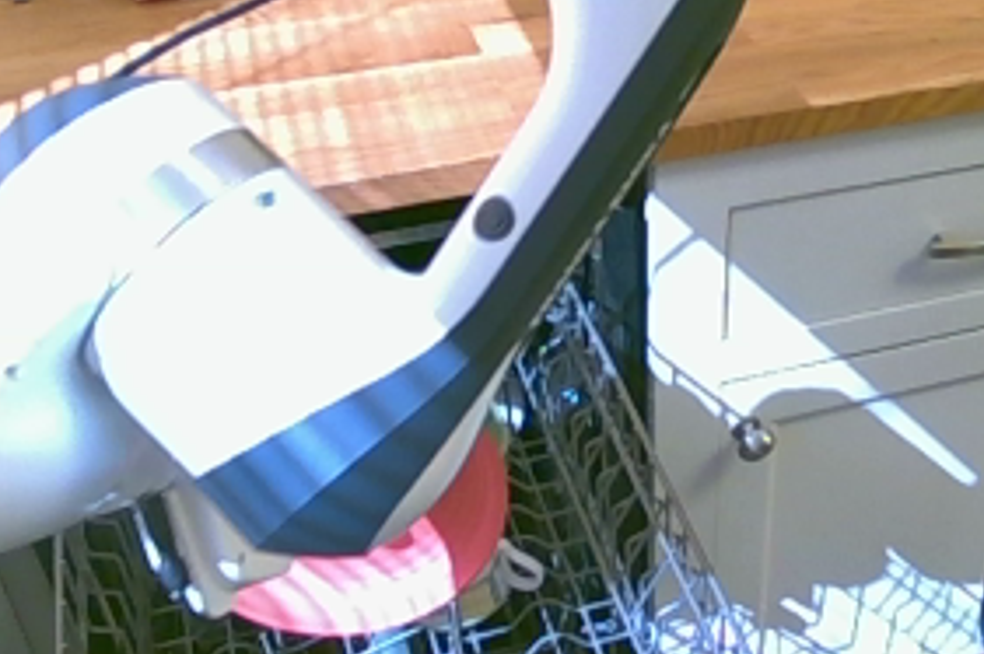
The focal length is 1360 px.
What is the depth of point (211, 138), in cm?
43.4
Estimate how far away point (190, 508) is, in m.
0.572
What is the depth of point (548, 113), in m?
0.407
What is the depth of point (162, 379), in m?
0.422
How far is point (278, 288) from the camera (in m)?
0.421
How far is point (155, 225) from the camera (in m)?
0.416
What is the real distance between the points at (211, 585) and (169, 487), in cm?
4.7
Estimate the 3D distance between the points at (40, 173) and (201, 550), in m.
0.208
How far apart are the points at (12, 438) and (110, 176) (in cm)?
8.5
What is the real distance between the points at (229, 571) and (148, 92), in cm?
23.1
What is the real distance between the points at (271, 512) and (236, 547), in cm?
18.0
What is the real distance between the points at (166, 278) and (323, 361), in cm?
5.4
